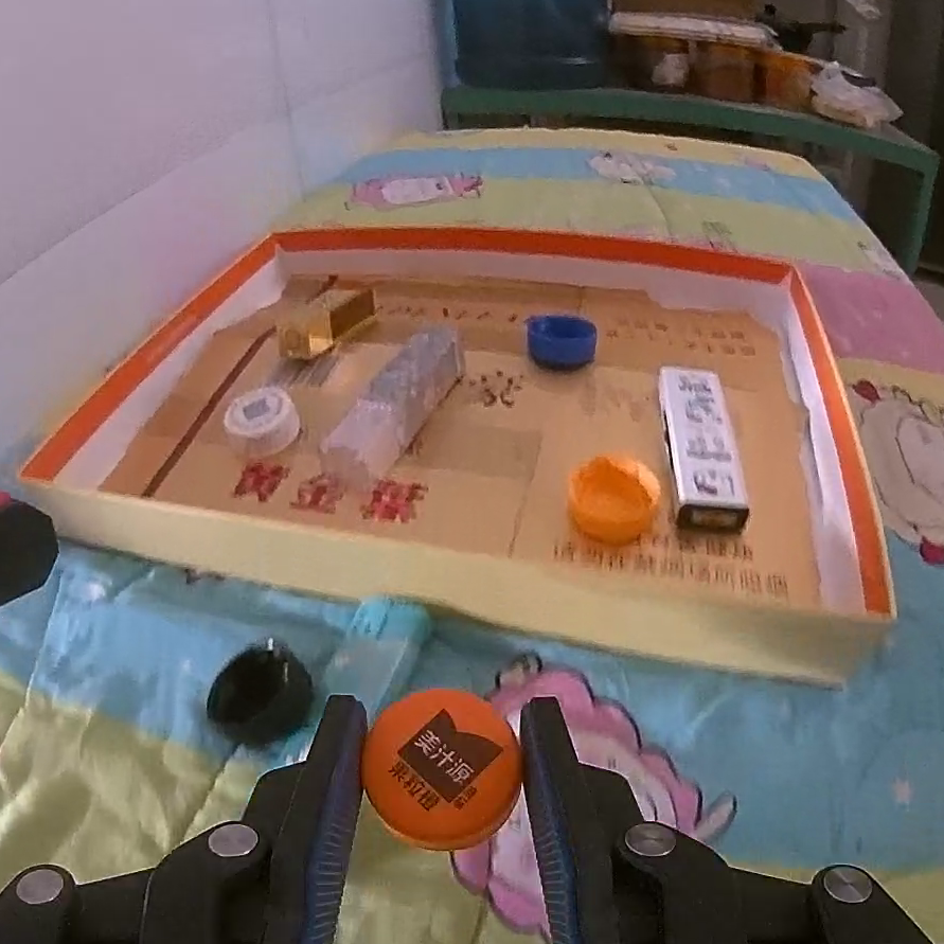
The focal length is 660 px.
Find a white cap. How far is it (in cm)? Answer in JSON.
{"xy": [262, 425], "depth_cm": 24.5}
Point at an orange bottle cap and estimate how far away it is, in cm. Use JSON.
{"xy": [439, 764], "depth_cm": 11.2}
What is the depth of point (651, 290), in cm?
31.4
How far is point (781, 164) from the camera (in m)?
0.55
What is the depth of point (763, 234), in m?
0.39
